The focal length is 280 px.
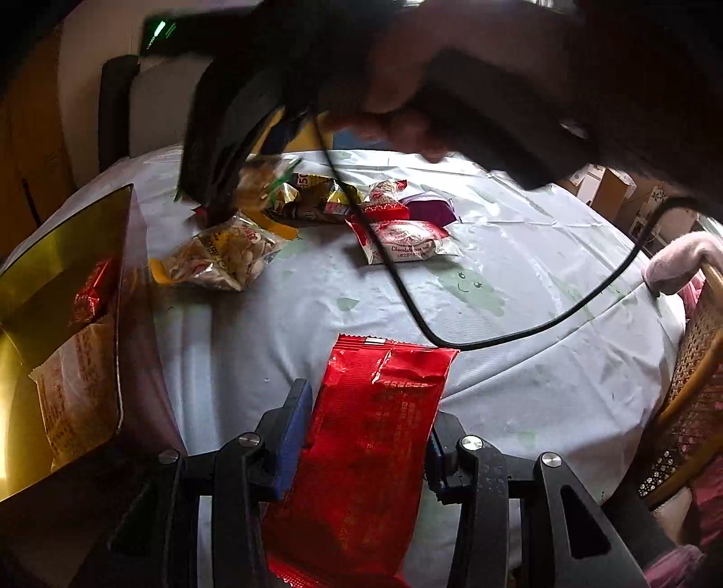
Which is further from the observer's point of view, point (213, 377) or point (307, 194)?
point (307, 194)

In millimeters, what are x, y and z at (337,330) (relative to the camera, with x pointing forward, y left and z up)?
(152, 12, -8)

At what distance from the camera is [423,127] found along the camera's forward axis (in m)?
0.087

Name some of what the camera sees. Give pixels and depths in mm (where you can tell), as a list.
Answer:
- red-and-white chocolate roll packet (407, 242): 201 mm
- black cable (415, 310)
- tin box (59, 253)
- desk (520, 290): 203 mm
- purple packet (429, 211): 235 mm
- long glossy red packet (375, 430): 91 mm

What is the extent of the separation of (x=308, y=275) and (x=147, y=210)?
249mm

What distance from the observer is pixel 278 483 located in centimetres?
6.4

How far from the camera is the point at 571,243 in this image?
0.306 meters

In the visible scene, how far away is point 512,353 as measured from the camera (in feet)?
0.504

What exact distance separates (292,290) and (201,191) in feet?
0.274

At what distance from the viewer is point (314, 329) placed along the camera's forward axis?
0.151 metres

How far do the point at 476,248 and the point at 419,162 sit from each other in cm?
28.2

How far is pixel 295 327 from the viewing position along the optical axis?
0.151m

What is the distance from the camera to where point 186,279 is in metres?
0.148

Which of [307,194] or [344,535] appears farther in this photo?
[307,194]

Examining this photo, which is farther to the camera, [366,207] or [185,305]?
[366,207]

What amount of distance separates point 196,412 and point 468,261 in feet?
0.737

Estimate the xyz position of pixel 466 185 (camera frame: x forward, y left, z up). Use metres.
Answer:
(0.381, -0.170, 0.206)

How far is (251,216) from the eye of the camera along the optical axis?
18.7cm
